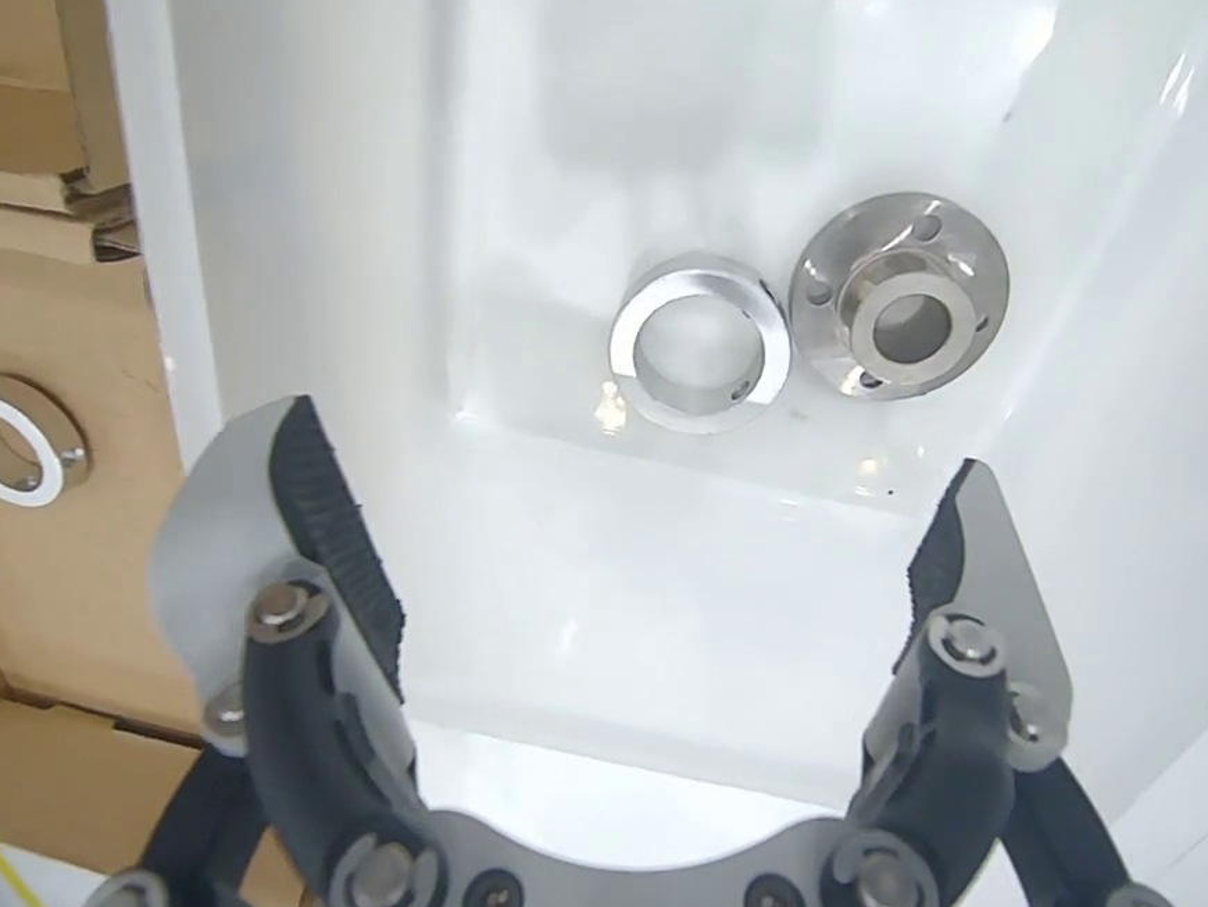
Prompt: Do you know how wide the flanged metal hub is?
A: 0.117 m B: 0.079 m C: 0.035 m D: 0.053 m
Response: D

Prompt: How far apart, point to point, are the flanged metal hub located at (900, 292) and the white tray located at (658, 43)?
A: 0.195 m B: 0.127 m C: 0.083 m D: 0.054 m
Response: C

